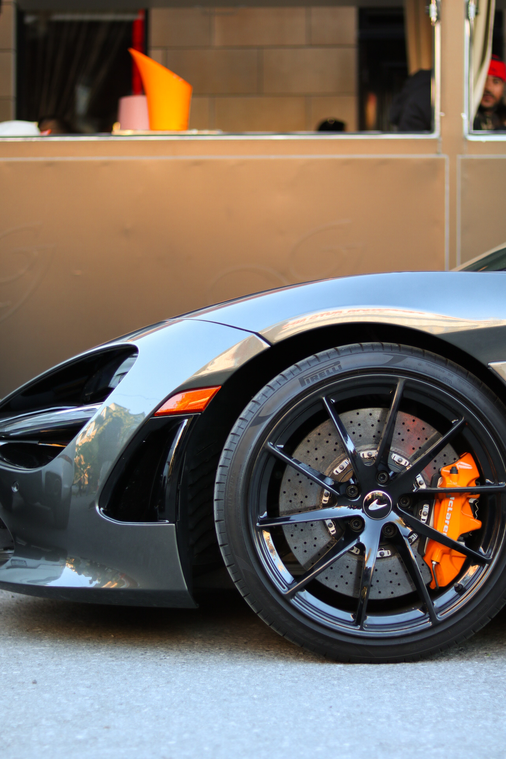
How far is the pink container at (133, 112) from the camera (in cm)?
455.1
